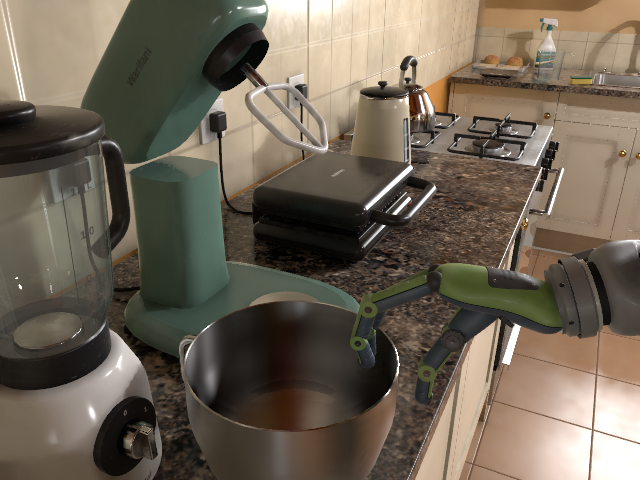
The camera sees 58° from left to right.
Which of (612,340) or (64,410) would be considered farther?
(612,340)

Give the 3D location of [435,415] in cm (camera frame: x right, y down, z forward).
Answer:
(13.8, 20.9, 68.8)

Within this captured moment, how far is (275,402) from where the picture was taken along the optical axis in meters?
0.654

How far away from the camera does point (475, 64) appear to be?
3306mm

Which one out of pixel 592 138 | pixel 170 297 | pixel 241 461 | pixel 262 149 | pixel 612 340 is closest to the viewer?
pixel 241 461

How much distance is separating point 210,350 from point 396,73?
1.882 meters

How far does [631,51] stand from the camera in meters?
3.124

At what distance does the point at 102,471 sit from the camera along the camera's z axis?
517 mm

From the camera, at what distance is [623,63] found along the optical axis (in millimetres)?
3161

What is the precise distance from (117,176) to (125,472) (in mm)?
279

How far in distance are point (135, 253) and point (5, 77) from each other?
0.387 metres

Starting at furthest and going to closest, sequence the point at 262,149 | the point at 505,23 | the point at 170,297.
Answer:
the point at 505,23 → the point at 262,149 → the point at 170,297

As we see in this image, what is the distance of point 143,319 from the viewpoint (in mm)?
808

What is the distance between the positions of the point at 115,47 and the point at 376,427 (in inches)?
21.05

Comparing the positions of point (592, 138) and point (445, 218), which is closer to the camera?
point (445, 218)

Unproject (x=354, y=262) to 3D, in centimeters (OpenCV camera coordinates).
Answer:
(6.2, 4.1, 104.3)

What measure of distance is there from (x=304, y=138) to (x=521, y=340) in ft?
4.514

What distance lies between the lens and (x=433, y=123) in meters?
1.859

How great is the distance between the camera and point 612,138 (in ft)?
9.182

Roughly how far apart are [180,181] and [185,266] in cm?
12.4

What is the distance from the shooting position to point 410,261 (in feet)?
3.461

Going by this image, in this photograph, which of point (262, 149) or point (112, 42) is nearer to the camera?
point (112, 42)

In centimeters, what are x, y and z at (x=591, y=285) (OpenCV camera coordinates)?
(20.8, 3.5, 44.3)
